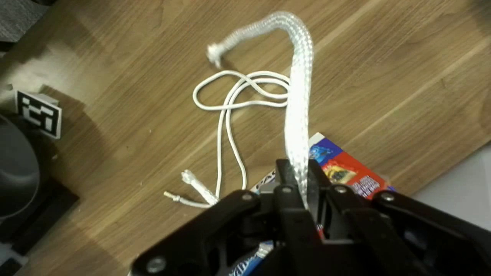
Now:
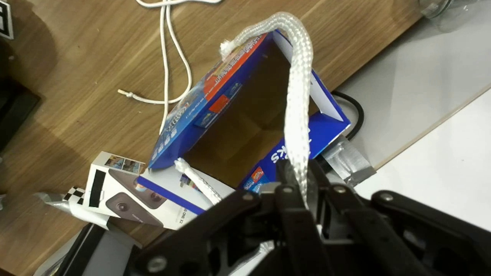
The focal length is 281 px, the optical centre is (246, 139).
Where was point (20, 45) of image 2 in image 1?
[66, 144]
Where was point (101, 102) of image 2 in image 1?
[144, 204]
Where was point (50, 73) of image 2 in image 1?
[93, 173]
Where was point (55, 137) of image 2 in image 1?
[89, 238]
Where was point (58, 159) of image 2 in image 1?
[89, 261]
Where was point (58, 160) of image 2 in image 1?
[89, 263]
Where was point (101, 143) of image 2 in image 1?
[138, 245]
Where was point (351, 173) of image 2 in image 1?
out of view
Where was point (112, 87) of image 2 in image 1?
[159, 188]
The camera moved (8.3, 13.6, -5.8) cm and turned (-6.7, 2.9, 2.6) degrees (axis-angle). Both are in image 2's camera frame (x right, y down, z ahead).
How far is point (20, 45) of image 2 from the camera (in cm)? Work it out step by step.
Same point in image 1: (66, 144)
Lens distortion: small
Without the rotation = (66, 144) rotated by (6.7, -2.9, -2.6) degrees = (44, 119)
Parallax in y = 119 − 45 = 74 px
Pixels from centre = 119 − 139 = -20 px
Depth = (focal length × move down − pixels from centre × move ahead) ÷ parallax = (281 × 13.6 − (-20) × (-5.8)) ÷ 74 = (3821.6 − 116) ÷ 74 = 3705.6 ÷ 74 = 50.1 cm
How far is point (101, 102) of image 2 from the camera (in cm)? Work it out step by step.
Same point in image 1: (144, 204)
Lens distortion: small
Without the rotation = (144, 204) rotated by (6.7, -2.9, -2.6) degrees = (132, 176)
Parallax in y = 176 − 102 = 74 px
Pixels from centre = 176 − 139 = 37 px
Depth = (focal length × move down − pixels from centre × move ahead) ÷ parallax = (281 × 13.6 − 37 × (-5.8)) ÷ 74 = (3821.6 − (-214.6)) ÷ 74 = 4036.2 ÷ 74 = 54.5 cm
